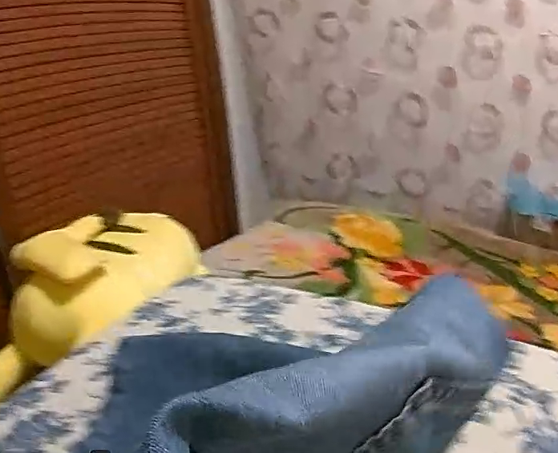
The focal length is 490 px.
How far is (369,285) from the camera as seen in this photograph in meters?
1.160

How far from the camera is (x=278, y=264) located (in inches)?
48.60

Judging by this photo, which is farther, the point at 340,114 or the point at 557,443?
the point at 340,114

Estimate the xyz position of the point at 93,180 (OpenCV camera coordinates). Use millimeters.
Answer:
(-359, -99, 952)

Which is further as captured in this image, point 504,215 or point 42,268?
point 504,215

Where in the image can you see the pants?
(308, 420)

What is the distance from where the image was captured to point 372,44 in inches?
76.95

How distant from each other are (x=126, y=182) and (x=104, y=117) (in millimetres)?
150

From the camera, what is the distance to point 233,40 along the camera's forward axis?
2.185 meters

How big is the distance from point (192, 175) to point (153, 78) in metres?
0.275

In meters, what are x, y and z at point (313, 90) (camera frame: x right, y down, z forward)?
(0.169, -0.591, 2.143)

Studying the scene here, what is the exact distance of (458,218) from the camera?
203.8 centimetres

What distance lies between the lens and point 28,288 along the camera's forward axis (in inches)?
28.76

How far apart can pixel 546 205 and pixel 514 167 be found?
0.205 metres

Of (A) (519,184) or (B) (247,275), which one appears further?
(A) (519,184)

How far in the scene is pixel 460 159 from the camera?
1962 millimetres

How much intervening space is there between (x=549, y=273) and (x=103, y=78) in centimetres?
118.7

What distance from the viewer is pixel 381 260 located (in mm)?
1272
